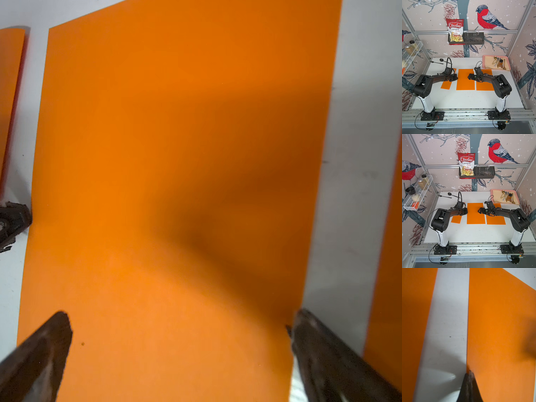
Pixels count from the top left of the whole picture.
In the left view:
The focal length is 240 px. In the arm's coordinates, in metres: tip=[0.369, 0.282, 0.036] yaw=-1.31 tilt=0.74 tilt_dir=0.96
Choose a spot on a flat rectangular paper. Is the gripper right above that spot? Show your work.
Flat rectangular paper: pixel (169, 161)
Spot straight below the gripper: (206, 302)
Offset right in the picture ≈ -0.021 m
Offset up in the picture ≈ 0.066 m
Picture right, in the arm's axes = (cos(yaw), sin(yaw)) = (cos(-1.31), sin(-1.31)) = (0.258, -0.966)
Picture up, in the arm's axes = (-sin(yaw), cos(yaw)) = (0.966, 0.258)
Move = offset right × picture right + offset up × picture up = -0.021 × (0.258, -0.966) + 0.066 × (0.966, 0.258) = (0.058, 0.037) m
New position = tip + move = (0.369, 0.282) + (0.058, 0.037) = (0.427, 0.319) m
Distance to move = √(0.058² + 0.037²) = 0.069 m
Lined up (within 0.02 m)? 0.069 ≥ 0.02, so no
